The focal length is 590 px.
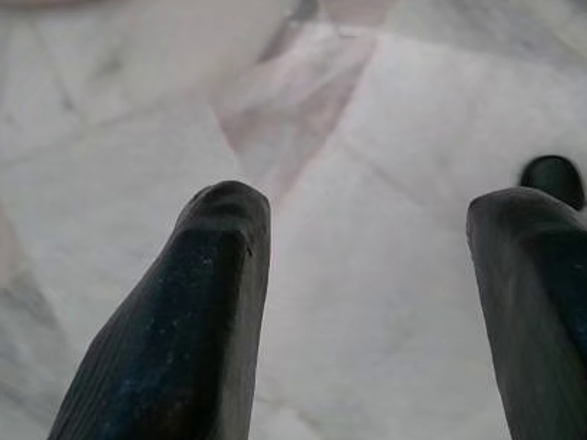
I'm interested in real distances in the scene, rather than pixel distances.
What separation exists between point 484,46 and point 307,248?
29.5 cm

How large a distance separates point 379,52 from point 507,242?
1.911ft

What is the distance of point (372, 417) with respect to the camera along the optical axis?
26.58 inches

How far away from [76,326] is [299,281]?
29.2 centimetres

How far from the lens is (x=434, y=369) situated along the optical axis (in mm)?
654

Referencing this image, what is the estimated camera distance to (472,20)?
1.974 ft

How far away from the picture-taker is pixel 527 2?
588 mm

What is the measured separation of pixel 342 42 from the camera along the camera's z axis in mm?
635

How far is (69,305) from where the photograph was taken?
2.469ft

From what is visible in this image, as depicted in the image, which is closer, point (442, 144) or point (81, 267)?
point (442, 144)

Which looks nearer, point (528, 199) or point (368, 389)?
point (528, 199)

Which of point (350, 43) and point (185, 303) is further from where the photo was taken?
point (350, 43)

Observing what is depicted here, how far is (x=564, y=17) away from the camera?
0.58 m

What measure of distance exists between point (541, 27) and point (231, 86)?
34.6 cm

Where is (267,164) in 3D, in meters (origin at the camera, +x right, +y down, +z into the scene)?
(-0.029, -0.065, 0.668)

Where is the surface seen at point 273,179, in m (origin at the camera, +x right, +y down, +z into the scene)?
(-0.022, -0.047, 0.669)

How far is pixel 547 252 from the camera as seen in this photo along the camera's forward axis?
0.229ft

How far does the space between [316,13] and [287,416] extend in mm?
462

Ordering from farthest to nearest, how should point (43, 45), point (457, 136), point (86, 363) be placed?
point (43, 45) → point (457, 136) → point (86, 363)

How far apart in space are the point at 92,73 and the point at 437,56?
0.41m

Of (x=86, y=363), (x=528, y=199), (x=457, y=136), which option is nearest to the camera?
(x=86, y=363)

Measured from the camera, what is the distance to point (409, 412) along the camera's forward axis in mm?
666

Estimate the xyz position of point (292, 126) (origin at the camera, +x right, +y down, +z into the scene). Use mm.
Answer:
(-1, -106, 657)
